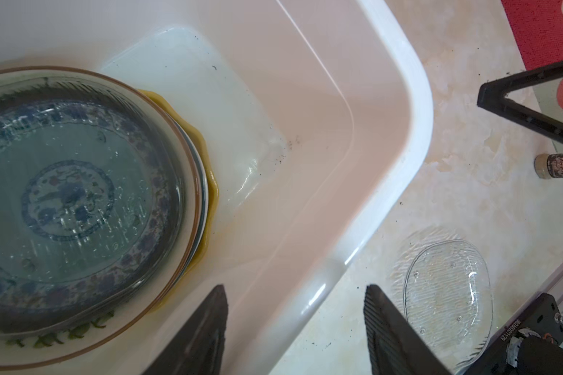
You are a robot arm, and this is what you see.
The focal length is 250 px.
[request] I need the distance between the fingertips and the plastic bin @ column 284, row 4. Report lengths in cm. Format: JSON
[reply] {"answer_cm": 15.5}
